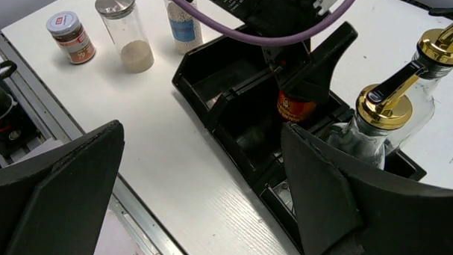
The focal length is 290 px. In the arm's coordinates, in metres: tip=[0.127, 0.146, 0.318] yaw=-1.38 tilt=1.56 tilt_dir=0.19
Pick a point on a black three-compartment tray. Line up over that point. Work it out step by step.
Black three-compartment tray: at (225, 79)
Going straight down, the gripper lands at: (228, 251)
Gap right in the picture ≈ 0.002 m
Gap up in the picture ≈ 0.299 m
Picture right, in the arm's axes = (cos(yaw), sin(yaw)) = (cos(-1.38), sin(-1.38)) = (0.190, -0.982)
Picture up, in the arm's axes = (-sin(yaw), cos(yaw)) = (0.982, 0.190)
Move = gap right · picture right + gap up · picture up = 0.002 · (0.190, -0.982) + 0.299 · (0.982, 0.190) = (0.294, 0.055) m
Goal = tip + move = (0.127, 0.146) + (0.294, 0.055) = (0.421, 0.201) m
Distance to move = √(0.294² + 0.055²) = 0.299 m
Already lined up (within 0.02 m)? 0.299 ≥ 0.02, so no
